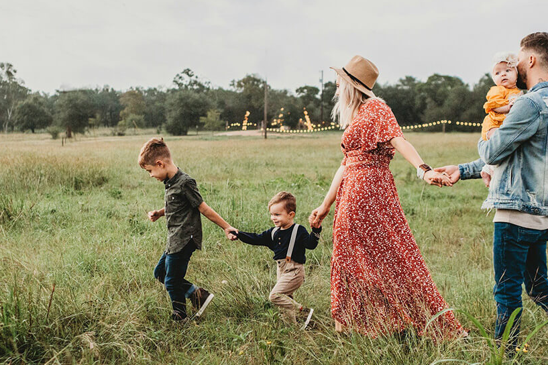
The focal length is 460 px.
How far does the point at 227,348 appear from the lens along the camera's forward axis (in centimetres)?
326

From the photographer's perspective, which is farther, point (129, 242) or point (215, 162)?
point (215, 162)

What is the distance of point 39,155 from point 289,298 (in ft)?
33.3

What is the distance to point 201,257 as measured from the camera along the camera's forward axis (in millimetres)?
5172

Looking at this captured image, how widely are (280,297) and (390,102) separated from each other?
47342mm

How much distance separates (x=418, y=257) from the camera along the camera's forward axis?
3.46 meters

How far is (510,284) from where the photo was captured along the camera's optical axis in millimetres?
2970

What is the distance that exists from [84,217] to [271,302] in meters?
4.34

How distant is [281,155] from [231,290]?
54.3 ft

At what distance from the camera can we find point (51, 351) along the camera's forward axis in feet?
10.0

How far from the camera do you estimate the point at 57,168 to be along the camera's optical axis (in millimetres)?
10364

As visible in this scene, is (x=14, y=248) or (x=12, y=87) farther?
(x=12, y=87)

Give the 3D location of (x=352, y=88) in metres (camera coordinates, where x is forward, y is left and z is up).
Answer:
(3.53, -0.60, 0.71)

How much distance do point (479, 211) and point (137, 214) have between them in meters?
6.35

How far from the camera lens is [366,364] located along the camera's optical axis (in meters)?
2.62

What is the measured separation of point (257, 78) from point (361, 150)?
5611 centimetres

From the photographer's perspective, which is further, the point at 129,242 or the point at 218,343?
the point at 129,242

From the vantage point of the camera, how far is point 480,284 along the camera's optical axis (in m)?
4.53

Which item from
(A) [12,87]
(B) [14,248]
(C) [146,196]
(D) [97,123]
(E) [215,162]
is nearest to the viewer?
(B) [14,248]

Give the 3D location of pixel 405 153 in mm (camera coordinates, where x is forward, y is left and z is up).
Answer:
(3136, -894, 193)

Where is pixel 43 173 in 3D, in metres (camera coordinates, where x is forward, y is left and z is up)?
(9.92, 4.89, 0.19)

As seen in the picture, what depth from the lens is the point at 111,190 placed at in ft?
31.8

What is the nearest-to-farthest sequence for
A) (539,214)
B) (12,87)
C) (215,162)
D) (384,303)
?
(539,214)
(384,303)
(215,162)
(12,87)
